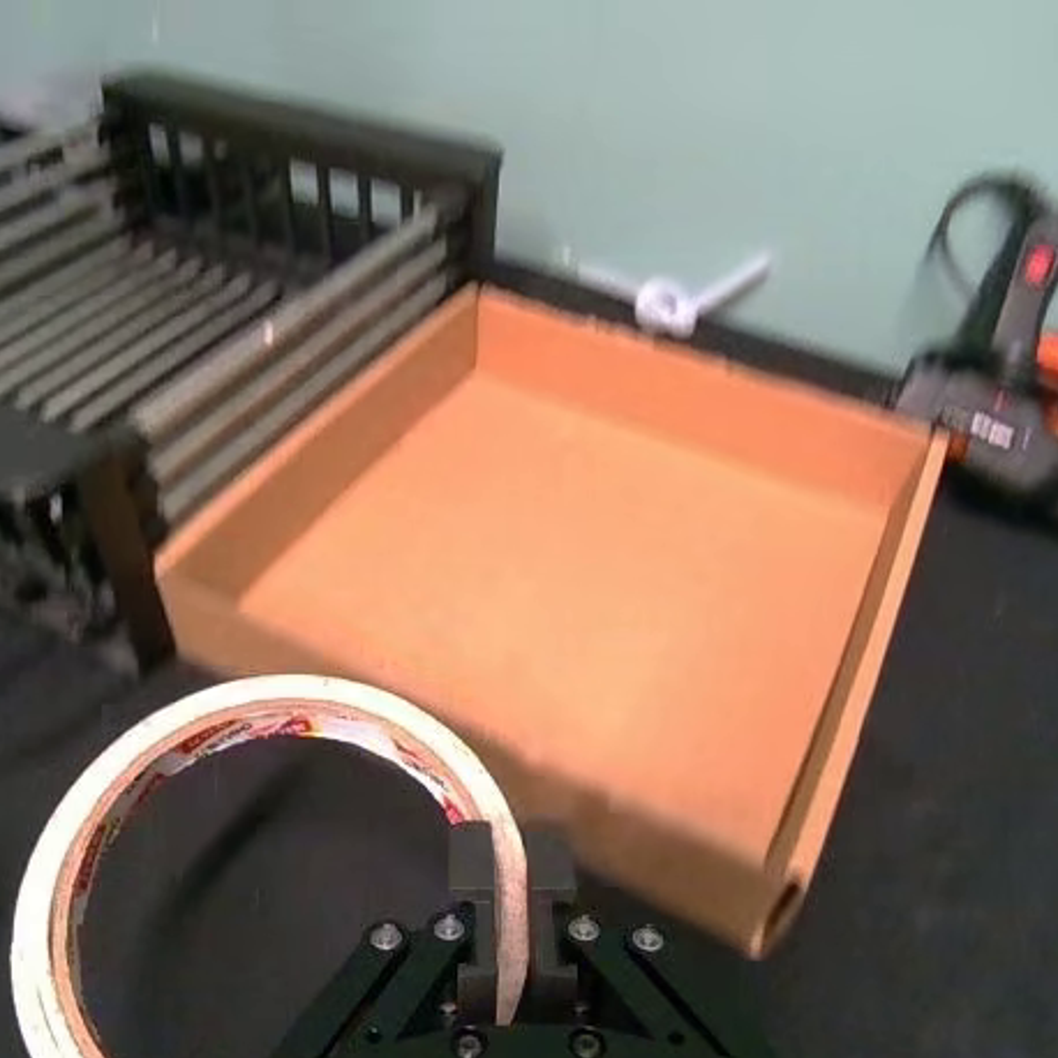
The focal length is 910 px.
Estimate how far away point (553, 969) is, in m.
0.154
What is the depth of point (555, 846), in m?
0.173
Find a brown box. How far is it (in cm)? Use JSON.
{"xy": [617, 548], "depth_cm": 33.8}
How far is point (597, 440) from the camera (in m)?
0.384
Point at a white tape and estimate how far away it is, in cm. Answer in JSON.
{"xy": [232, 714], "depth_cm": 19.2}
